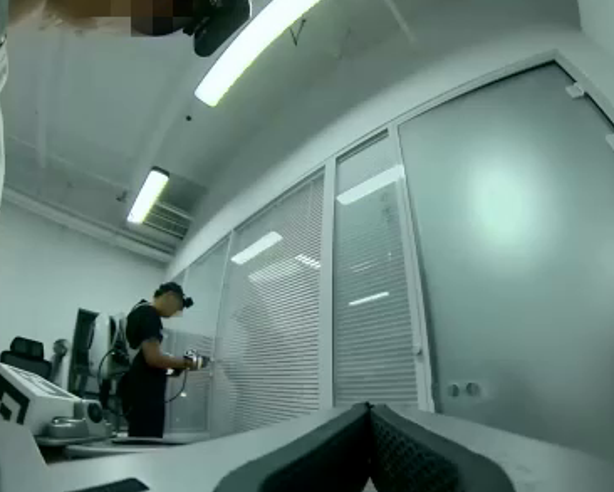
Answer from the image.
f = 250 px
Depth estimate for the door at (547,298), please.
49.5 centimetres.
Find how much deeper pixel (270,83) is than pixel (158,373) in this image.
91.0 centimetres.
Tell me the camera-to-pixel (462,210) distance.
80.7 centimetres.
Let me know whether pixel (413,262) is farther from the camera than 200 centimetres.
No.
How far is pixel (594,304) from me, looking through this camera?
38.6 centimetres.
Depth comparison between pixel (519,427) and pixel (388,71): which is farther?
Pixel (388,71).
